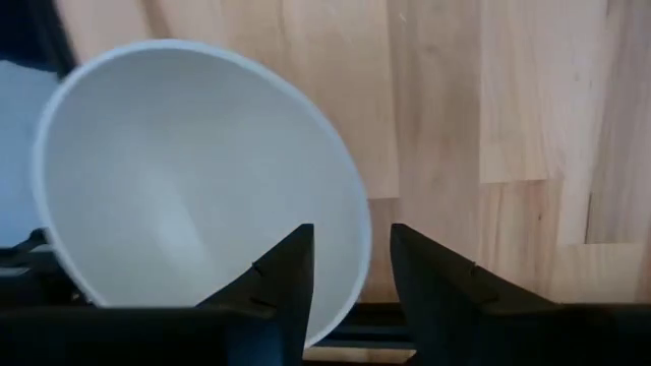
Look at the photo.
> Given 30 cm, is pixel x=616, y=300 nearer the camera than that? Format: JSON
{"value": true}
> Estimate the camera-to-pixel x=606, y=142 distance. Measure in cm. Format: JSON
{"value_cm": 16.8}
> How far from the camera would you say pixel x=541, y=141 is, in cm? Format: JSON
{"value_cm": 17.3}
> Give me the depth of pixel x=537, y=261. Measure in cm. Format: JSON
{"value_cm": 19.7}
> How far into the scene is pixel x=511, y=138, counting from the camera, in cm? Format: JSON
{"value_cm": 17.5}
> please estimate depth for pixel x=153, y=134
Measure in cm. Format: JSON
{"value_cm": 17.0}
